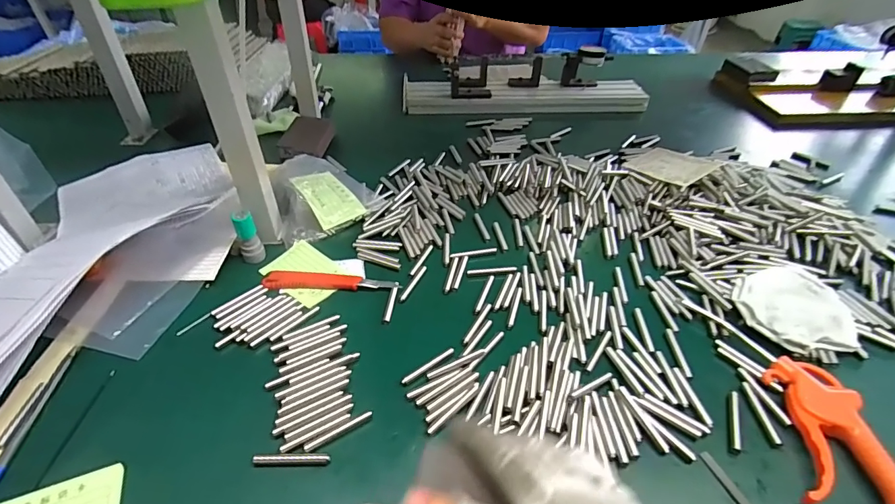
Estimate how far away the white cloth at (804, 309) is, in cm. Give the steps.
Opposite edges: (736, 281), (861, 349)
Real size: about 14.6 cm
Size in the image = sqrt((861 - 736)^2 + (349 - 281)^2) = 142 px
Focal length: about 440 px
Depth = focal length * real size / size in the image = 440 * 14.6 / 142 = 45.2 cm
